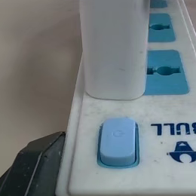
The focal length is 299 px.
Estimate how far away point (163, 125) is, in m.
0.103
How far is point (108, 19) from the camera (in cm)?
9.1
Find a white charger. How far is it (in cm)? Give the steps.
Position in the image: (111, 20)
Endpoints: (80, 18), (149, 22)
Apparent size = √((149 − 80)² + (22 − 18)²) = 69 px
Actual size ≈ 2.2 cm
Depth = focal length × actual size / apparent size = 299 × 2.2 / 69 = 9.5 cm
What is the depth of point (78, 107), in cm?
11.4
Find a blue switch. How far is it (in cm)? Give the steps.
Position in the image: (118, 143)
Endpoints: (98, 142), (137, 142)
Apparent size = 137 − 98 = 39 px
Actual size ≈ 1.2 cm
Depth = focal length × actual size / apparent size = 299 × 1.2 / 39 = 9.2 cm
